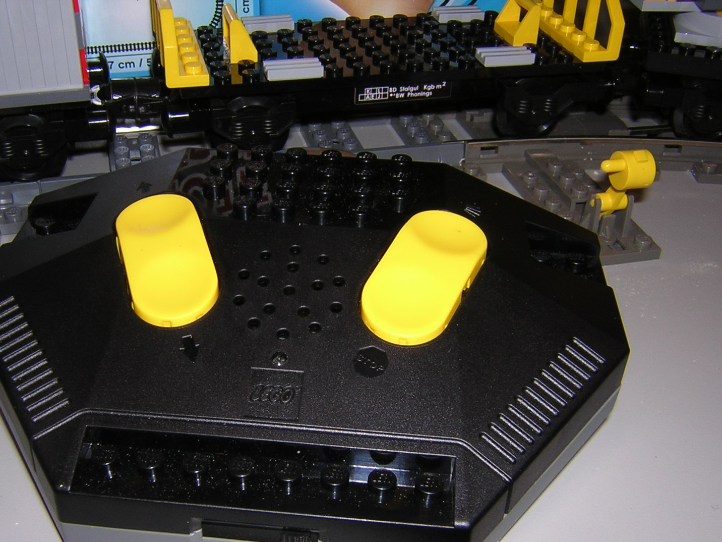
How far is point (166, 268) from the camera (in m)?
0.165
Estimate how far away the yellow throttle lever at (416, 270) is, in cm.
16.5
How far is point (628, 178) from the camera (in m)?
0.219
